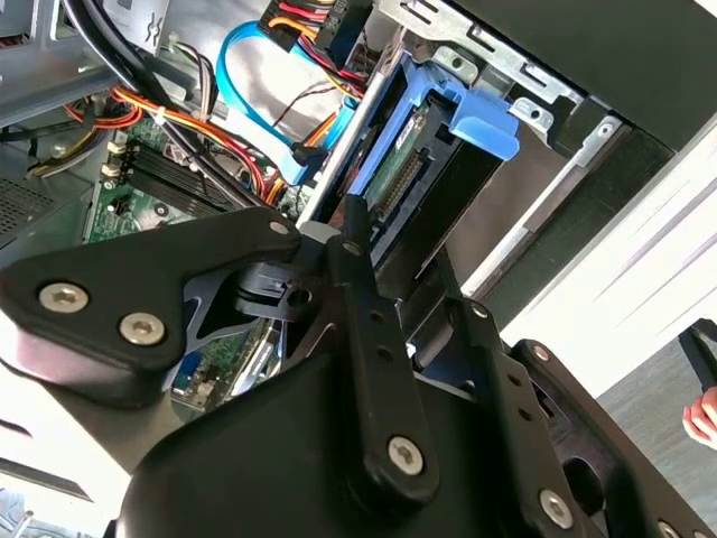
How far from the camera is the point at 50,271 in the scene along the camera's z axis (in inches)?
2.69

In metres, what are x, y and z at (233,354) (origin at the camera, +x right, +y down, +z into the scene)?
(-0.124, 0.089, 0.444)

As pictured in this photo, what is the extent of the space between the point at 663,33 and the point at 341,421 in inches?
5.96

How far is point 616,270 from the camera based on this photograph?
0.380m

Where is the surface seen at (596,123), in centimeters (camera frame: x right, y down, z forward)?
(8.5, -5.0, 15.6)

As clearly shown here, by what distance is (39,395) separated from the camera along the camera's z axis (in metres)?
0.064

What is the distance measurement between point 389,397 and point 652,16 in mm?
143

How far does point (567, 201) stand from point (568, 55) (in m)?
0.053

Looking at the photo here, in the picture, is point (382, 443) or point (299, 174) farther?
point (299, 174)

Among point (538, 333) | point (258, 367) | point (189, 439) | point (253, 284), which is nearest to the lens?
point (189, 439)

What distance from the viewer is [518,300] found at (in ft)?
0.633

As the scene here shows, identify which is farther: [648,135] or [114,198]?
[114,198]

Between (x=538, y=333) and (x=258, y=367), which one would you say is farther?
(x=538, y=333)

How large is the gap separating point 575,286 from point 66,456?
403 millimetres

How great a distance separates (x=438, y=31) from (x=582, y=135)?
0.209 ft

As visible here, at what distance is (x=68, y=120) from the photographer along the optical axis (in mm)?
322

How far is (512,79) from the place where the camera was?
0.151 meters

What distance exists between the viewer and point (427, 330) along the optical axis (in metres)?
0.128

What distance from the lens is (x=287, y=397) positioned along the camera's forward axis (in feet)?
0.240

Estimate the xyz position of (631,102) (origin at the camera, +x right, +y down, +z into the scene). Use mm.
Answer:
(91, -55, 146)

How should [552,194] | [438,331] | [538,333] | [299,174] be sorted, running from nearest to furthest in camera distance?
[438,331] → [299,174] → [552,194] → [538,333]

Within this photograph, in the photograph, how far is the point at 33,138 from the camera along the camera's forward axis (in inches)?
13.51

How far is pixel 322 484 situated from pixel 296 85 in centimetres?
30.4
